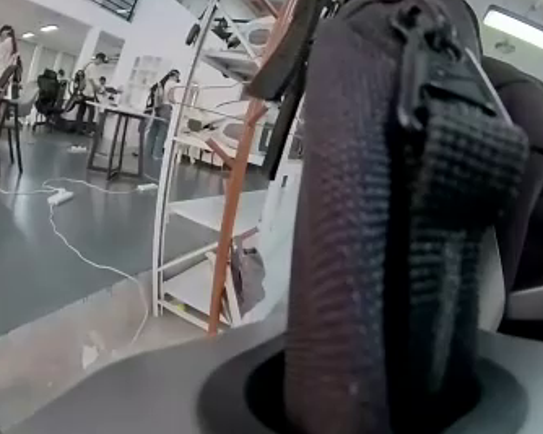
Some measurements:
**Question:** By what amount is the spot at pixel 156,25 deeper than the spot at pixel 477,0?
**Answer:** 3.53m

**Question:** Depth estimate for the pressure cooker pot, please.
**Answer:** I don't see the pressure cooker pot anywhere in the frame.

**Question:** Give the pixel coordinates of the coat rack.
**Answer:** 244,155

